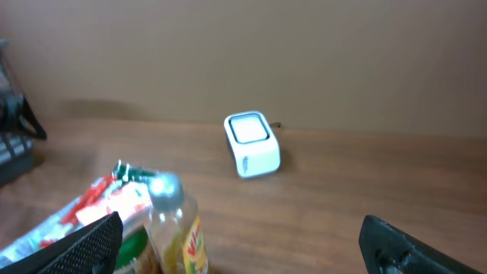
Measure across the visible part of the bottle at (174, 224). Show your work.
Real size ≈ 5.0 cm
Edge pixels: (148, 230), (199, 220)
Size in pixels = √((199 - 148)² + (230 - 220)²) = 52 px
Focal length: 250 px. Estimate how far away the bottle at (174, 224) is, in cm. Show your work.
Distance from the camera = focal length × real size / size in pixels = 250 × 5.0 / 52 = 24.0 cm
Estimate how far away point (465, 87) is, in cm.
50.7
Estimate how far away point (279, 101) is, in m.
0.639
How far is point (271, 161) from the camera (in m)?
0.489
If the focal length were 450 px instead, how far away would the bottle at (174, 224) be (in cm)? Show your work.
Distance from the camera = focal length × real size / size in pixels = 450 × 5.0 / 52 = 43.3 cm
